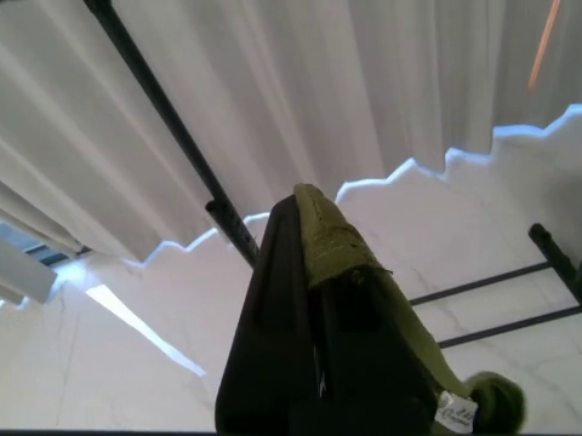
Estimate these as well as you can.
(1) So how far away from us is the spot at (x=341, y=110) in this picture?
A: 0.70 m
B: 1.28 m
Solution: B
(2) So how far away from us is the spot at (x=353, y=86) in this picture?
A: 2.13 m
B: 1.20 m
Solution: B
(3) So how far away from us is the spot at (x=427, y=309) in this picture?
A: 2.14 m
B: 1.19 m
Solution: B
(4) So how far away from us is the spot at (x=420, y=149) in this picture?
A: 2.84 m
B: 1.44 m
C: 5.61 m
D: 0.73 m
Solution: B
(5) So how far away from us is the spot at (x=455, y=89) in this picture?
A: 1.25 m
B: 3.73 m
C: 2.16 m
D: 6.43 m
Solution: A
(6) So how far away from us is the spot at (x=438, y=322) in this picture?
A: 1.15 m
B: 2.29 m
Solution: A
